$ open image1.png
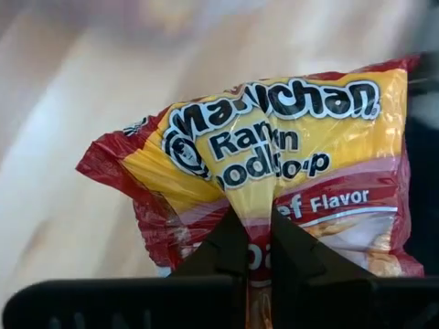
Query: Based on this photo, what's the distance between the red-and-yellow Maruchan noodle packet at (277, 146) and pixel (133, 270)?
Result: ~227 mm
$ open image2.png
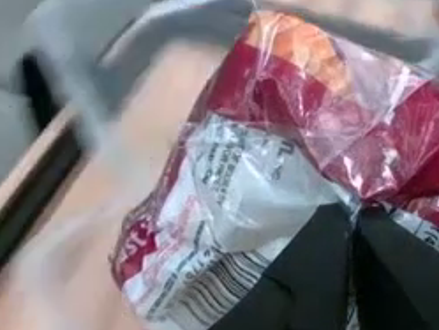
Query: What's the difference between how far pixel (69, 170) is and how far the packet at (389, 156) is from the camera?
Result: ~391 mm
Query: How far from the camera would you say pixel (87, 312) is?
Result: ~427 mm
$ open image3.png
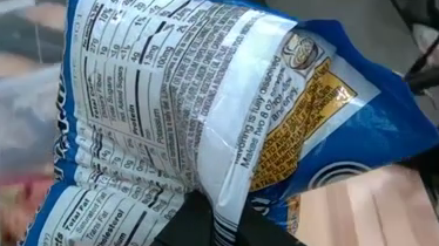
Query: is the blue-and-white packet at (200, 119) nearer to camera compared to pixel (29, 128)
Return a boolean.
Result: True
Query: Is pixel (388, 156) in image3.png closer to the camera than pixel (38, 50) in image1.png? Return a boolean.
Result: True
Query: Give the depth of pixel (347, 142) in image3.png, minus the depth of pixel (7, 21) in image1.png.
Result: -134 mm
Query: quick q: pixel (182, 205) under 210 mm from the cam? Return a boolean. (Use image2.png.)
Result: True
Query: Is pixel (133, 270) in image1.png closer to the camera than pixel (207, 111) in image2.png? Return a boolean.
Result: False
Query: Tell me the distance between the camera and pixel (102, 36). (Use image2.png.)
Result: ~447 mm
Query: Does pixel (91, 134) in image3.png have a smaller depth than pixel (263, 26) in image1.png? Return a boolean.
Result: True
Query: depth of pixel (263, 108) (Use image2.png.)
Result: ~122 mm
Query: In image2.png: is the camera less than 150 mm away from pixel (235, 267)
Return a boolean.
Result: True
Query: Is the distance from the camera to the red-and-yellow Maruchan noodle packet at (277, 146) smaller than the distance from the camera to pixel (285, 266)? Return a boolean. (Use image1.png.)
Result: False
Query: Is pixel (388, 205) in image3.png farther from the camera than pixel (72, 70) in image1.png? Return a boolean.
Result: True
